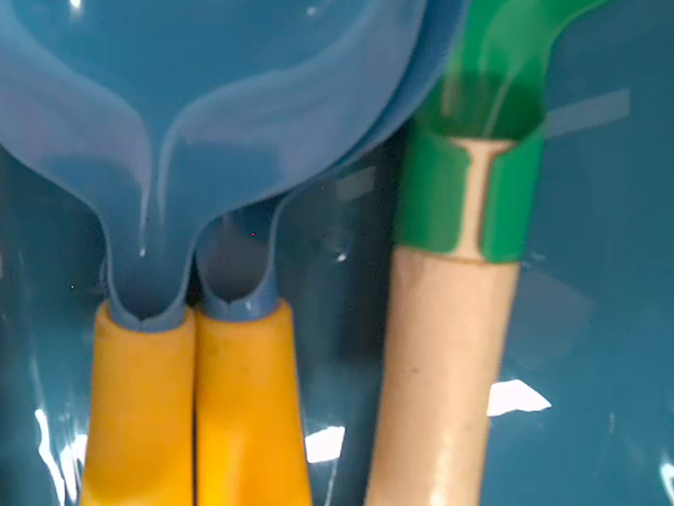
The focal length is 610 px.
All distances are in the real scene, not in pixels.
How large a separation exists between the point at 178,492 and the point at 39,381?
0.144ft

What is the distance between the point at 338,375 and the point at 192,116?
0.062 m

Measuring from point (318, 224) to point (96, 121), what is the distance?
4.9 centimetres

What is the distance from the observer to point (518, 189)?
4.18 inches

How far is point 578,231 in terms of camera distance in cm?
12.3

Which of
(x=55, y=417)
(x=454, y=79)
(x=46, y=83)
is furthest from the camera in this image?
(x=55, y=417)

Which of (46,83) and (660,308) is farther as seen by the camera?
(660,308)

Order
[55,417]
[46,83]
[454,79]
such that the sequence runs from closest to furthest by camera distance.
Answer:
[46,83] → [454,79] → [55,417]

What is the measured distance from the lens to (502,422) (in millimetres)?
133

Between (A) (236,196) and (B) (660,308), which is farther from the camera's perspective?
(B) (660,308)

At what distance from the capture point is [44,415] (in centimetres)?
12.5

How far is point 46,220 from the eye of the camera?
114 millimetres

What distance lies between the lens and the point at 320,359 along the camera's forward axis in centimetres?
12.8

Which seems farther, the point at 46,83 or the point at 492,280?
the point at 492,280

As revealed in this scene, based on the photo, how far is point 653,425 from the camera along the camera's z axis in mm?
133

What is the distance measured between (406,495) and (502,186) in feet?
0.170

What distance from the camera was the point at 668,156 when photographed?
119 mm

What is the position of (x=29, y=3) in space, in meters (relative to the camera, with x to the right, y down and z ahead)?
(-0.043, -0.033, 0.077)

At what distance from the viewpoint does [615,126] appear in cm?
11.8

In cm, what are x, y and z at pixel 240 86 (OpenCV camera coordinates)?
(-1.4, -2.2, 8.6)

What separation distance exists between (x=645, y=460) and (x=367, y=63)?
8.9 cm

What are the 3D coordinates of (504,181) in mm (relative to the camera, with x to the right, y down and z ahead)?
(23, -10, 104)
